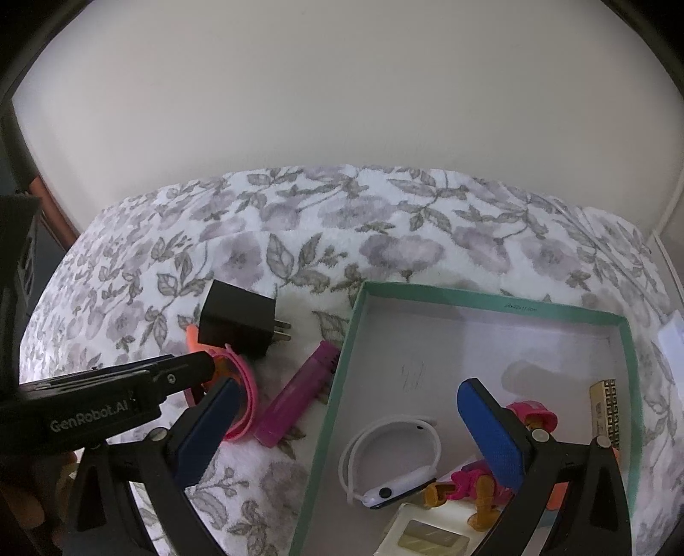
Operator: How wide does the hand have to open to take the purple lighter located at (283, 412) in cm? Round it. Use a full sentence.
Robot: The width across the purple lighter located at (283, 412) works out to 2cm.
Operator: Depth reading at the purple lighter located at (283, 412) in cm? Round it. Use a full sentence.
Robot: The purple lighter located at (283, 412) sits 16cm from the camera.
